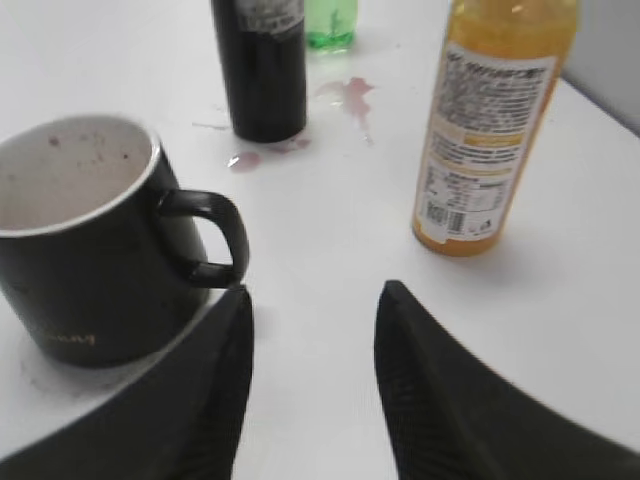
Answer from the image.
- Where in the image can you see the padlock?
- There isn't a padlock in this view.
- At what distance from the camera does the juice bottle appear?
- ~0.210 metres
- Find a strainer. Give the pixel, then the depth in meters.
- This photo doesn't show any strainer.
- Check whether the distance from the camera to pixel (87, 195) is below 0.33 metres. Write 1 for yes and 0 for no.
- 1
